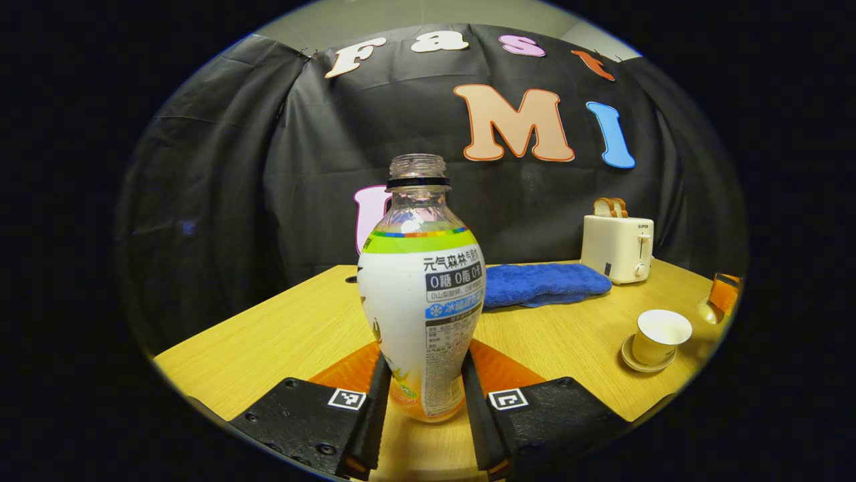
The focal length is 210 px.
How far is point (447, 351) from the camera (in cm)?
8.5
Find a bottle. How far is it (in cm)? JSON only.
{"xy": [420, 265], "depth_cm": 7.4}
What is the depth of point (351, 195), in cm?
62.1
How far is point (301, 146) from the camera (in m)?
0.572
